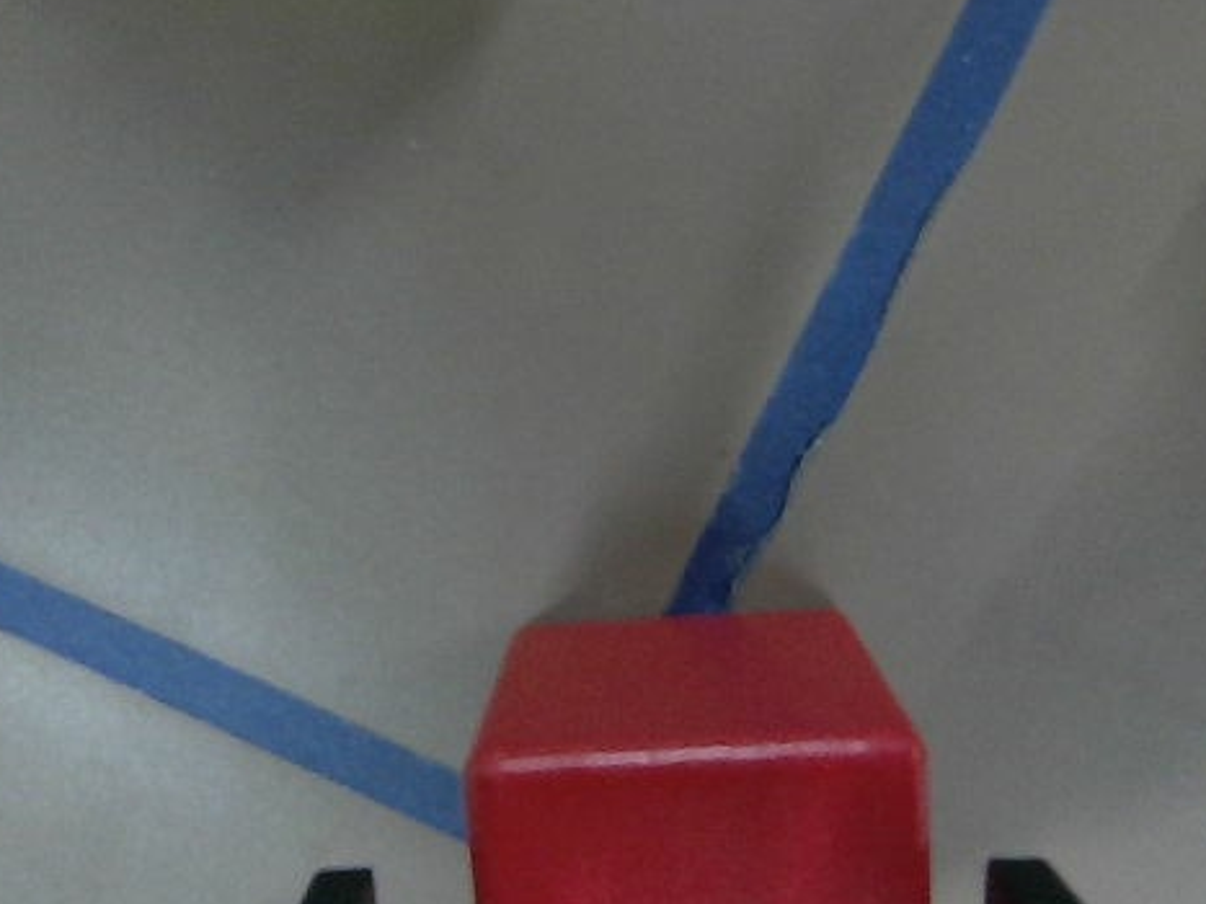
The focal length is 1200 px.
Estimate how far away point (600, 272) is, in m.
0.166
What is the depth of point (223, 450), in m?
0.174
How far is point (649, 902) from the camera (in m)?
0.128
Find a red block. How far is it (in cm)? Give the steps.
Position in the image: (698, 786)
Edges: (474, 858), (926, 852)
Size in pixels = √((926 - 474)² + (858 - 852)²) = 452 px
Physical size ≈ 4.8 cm
Depth = focal length × physical size / size in pixels = 1200 × 4.8 / 452 = 12.7 cm
